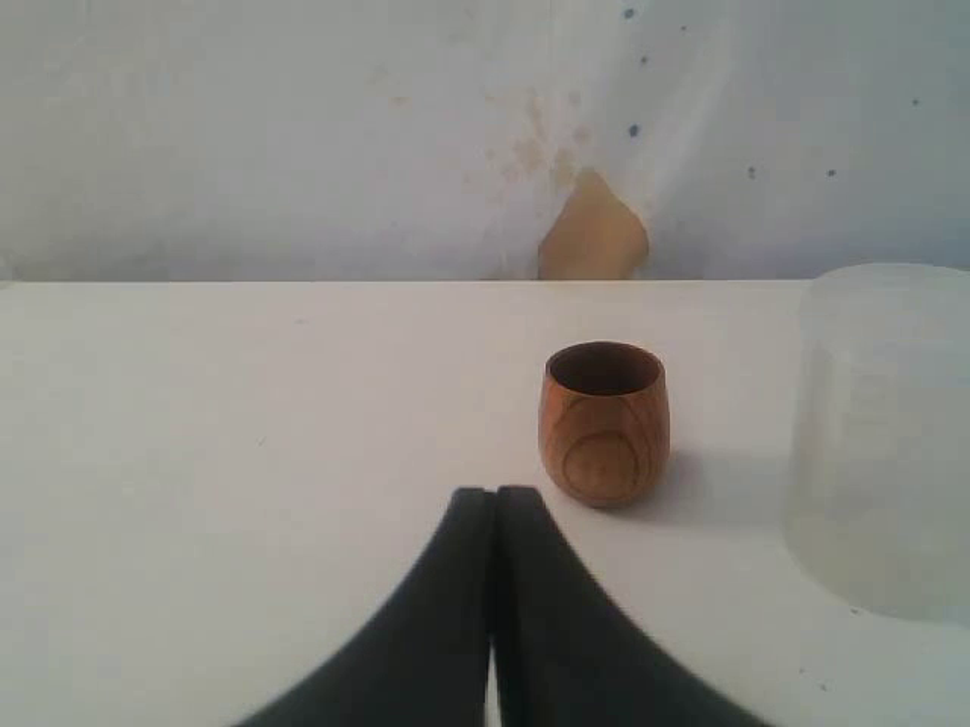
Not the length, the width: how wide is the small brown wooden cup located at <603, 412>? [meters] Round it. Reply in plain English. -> About 0.07 metres across.
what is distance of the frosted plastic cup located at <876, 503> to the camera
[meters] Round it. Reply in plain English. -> It's about 0.34 metres away.
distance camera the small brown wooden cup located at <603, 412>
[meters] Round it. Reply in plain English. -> Roughly 0.39 metres from the viewpoint.
